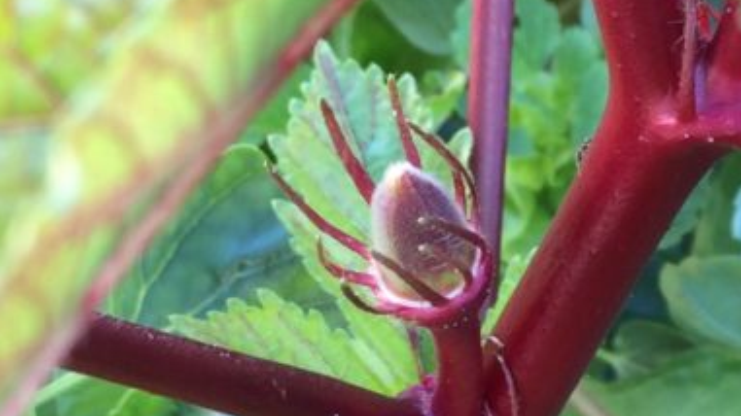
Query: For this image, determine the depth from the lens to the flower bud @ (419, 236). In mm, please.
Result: ~299 mm
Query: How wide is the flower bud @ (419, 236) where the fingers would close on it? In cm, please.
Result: ~1.1 cm
